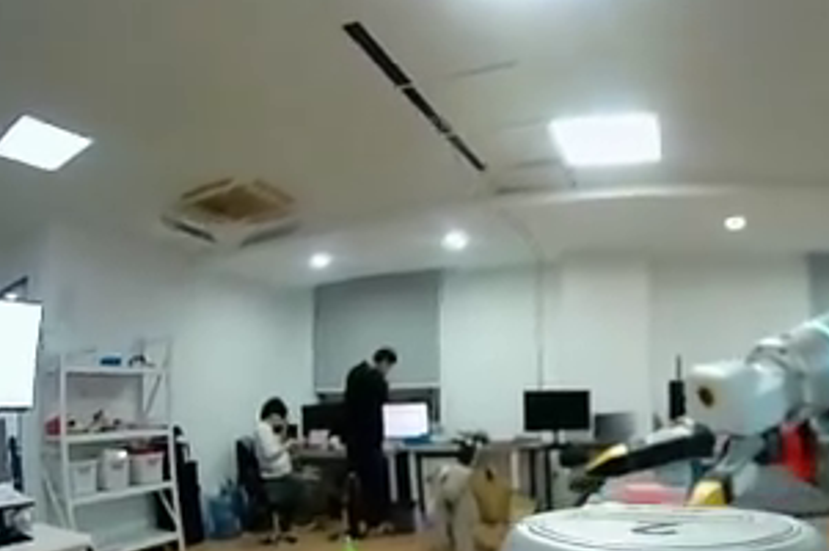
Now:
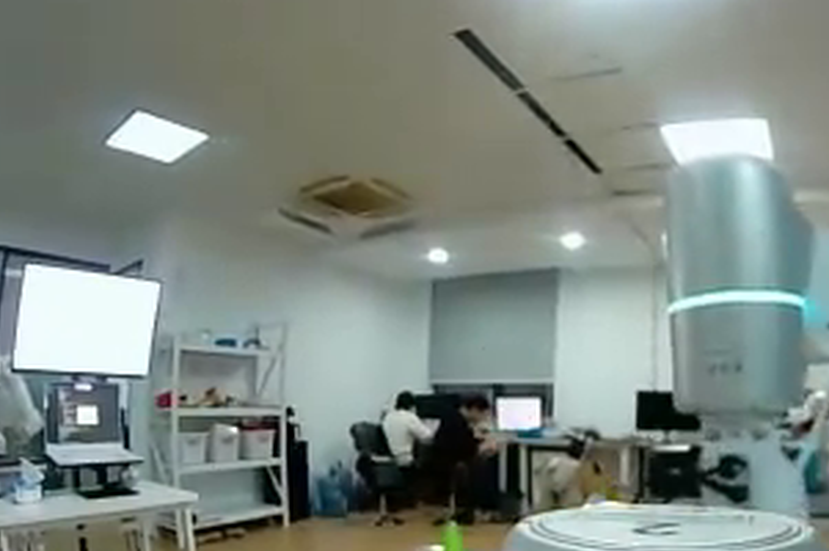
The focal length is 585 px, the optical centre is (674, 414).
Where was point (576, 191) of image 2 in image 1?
[460, 189]
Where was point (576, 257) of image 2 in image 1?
[460, 257]
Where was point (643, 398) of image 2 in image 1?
[530, 398]
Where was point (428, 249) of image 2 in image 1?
[311, 253]
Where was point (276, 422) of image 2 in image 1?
[165, 443]
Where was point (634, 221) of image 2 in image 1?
[518, 219]
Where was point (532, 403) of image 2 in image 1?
[418, 408]
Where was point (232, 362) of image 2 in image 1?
[118, 382]
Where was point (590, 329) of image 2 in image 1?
[474, 330]
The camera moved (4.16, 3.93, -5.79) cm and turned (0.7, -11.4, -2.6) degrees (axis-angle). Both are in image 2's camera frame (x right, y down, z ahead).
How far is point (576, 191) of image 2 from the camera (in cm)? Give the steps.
In image 1: (460, 189)
Lens distortion: too large to triangulate
Depth by eye: about 397.2 cm
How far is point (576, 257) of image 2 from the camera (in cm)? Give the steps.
In image 1: (460, 257)
Lens distortion: too large to triangulate
Depth by eye: about 507.0 cm
